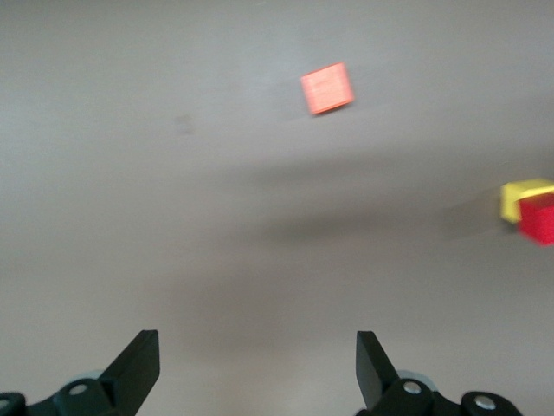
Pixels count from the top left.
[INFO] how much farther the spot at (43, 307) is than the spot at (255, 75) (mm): 129
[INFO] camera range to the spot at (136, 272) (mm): 561
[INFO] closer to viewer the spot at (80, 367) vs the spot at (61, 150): spot at (61, 150)
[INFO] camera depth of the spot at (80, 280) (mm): 572
